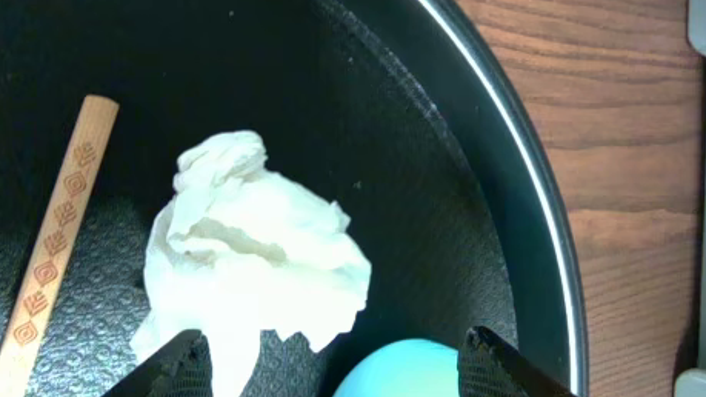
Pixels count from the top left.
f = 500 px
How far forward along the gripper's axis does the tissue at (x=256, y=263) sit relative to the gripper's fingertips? 2.1 centimeters
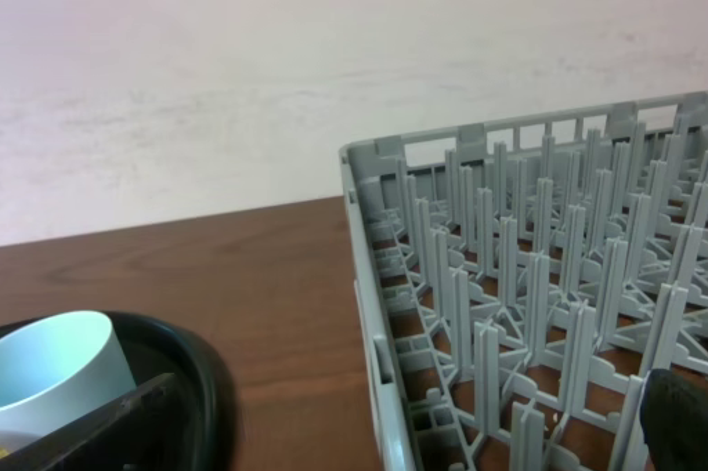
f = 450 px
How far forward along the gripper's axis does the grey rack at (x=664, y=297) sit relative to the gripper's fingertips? 13.6 centimeters
